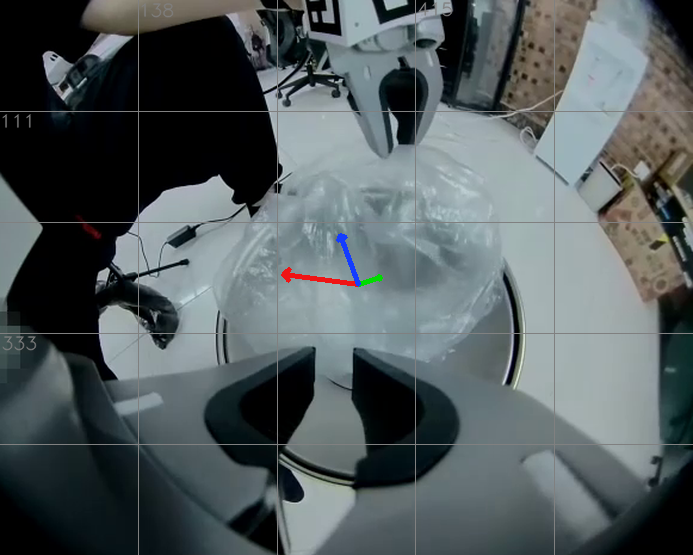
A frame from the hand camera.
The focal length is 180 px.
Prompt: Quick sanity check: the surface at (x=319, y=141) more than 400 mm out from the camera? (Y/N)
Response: Y

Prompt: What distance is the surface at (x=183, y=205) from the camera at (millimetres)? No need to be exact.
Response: 625

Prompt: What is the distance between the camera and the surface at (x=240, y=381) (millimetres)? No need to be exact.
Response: 64

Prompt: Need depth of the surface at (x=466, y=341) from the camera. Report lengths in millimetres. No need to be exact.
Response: 369

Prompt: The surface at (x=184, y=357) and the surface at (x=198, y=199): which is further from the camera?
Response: surface at (x=198, y=199)

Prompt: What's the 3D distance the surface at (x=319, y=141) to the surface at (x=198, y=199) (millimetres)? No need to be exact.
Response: 628

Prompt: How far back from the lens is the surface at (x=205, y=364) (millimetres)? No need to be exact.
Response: 383

